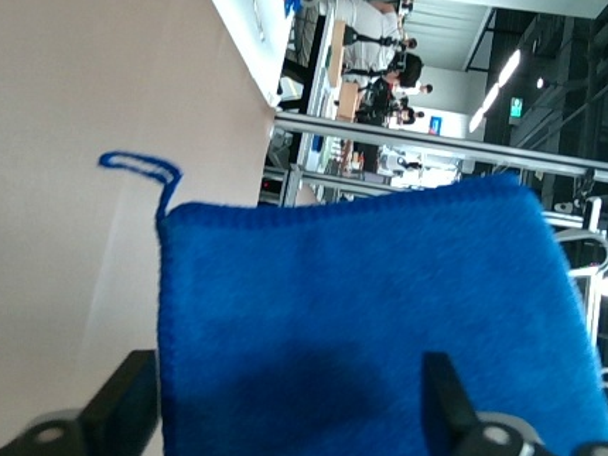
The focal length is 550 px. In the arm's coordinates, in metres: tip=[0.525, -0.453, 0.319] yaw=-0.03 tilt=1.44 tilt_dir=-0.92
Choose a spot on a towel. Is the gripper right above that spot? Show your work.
Towel: at (364, 319)
Where the gripper would land: (289, 392)
Error right in the image ≈ 0.025 m
Error up in the image ≈ 0.003 m
Image right, in the arm's axes = (cos(yaw), sin(yaw)) = (cos(-0.03), sin(-0.03)) = (1.000, -0.030)
Image up, in the arm's axes = (-sin(yaw), cos(yaw)) = (0.030, 1.000)
Move = error right × image right + error up × image up = 0.025 × (1.000, -0.030) + 0.003 × (0.030, 1.000) = (0.025, 0.002) m
Target = tip + move = (0.525, -0.453) + (0.025, 0.002) = (0.550, -0.451) m
Distance to move = √(0.025² + 0.002²) = 0.025 m
Lined up (within 0.02 m)? 0.025 ≥ 0.02, so no
